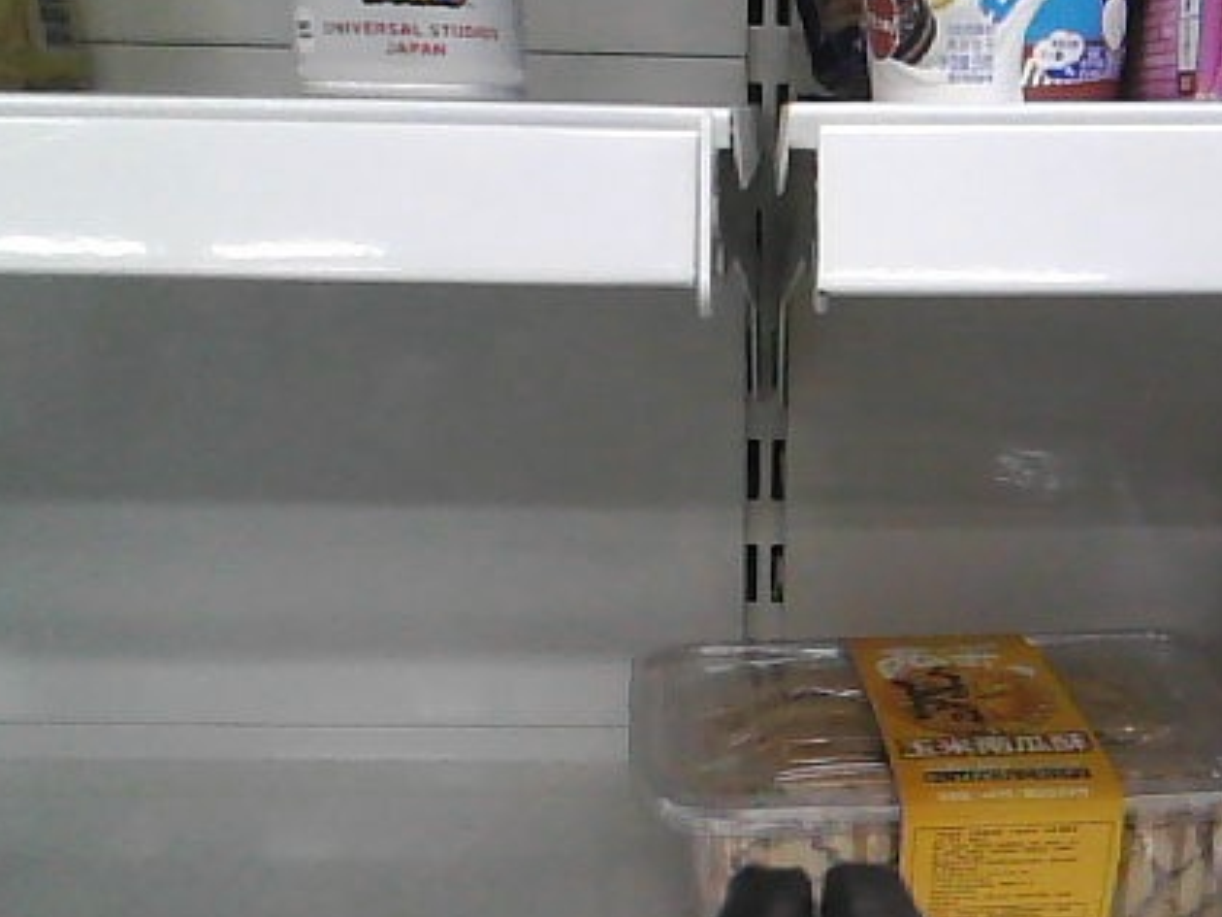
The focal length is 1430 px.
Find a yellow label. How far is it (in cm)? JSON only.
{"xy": [1011, 796], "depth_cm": 46.0}
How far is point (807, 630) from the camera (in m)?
0.671
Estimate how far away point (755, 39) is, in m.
0.586
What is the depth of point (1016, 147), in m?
0.241
